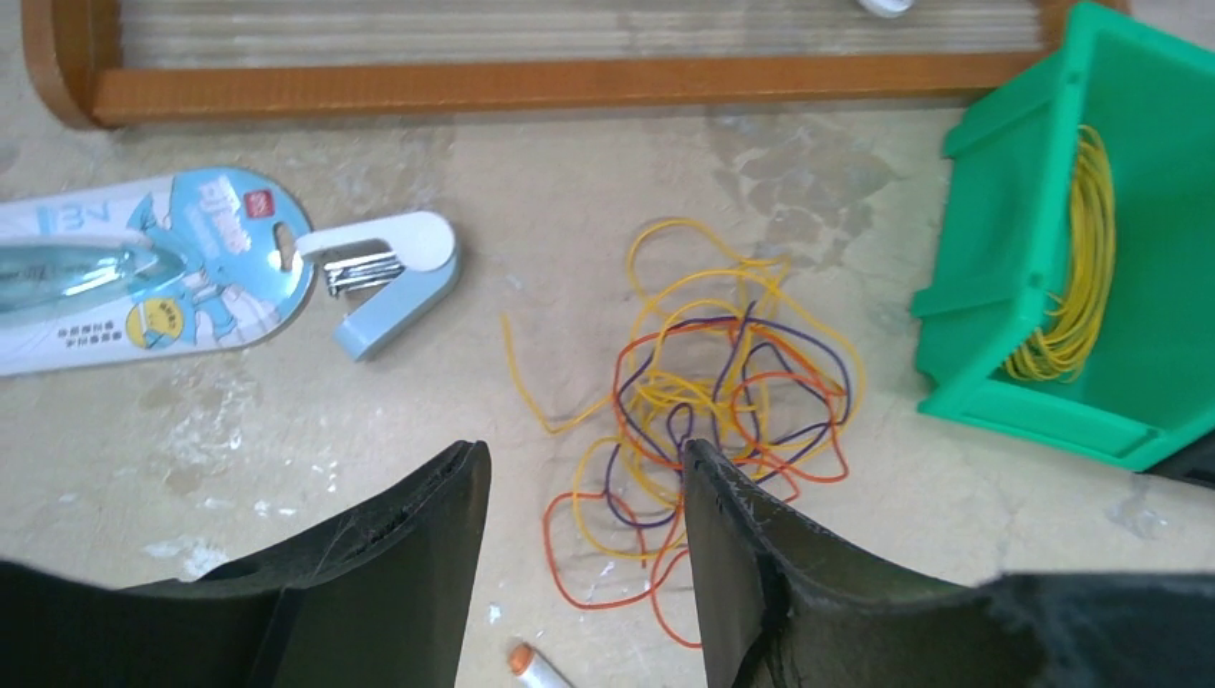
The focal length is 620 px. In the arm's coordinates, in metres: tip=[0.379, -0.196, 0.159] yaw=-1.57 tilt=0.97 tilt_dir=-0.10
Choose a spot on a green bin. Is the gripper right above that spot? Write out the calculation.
Green bin: pixel (1124, 82)
Going straight down, the gripper lands at: (550, 443)
Offset right in the image: about 0.255 m
Offset up in the image: about 0.166 m
Image right, in the arm's axes = (cos(yaw), sin(yaw)) = (cos(-1.57), sin(-1.57)) = (0.001, -1.000)
Image up, in the arm's axes = (-sin(yaw), cos(yaw)) = (1.000, 0.001)
Move = offset right * image right + offset up * image up = 0.255 * (0.001, -1.000) + 0.166 * (1.000, 0.001) = (0.166, -0.255) m
Goal = tip + move = (0.379, -0.196) + (0.166, -0.255) = (0.545, -0.451) m
Distance to move = sqrt(0.166^2 + (-0.255)^2) = 0.304 m
Lined up (within 0.02 m)? 0.304 >= 0.02, so no
